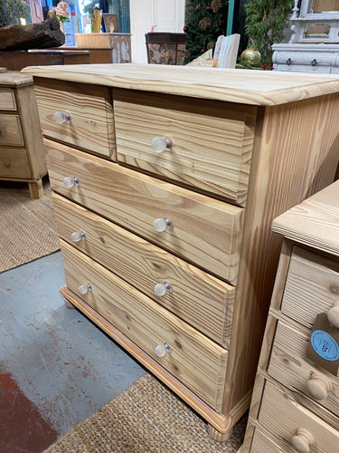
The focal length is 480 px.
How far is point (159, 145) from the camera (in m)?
1.16
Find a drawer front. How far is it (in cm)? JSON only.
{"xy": [148, 204], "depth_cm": 132.2}
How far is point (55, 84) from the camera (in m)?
1.48
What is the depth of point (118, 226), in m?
1.49
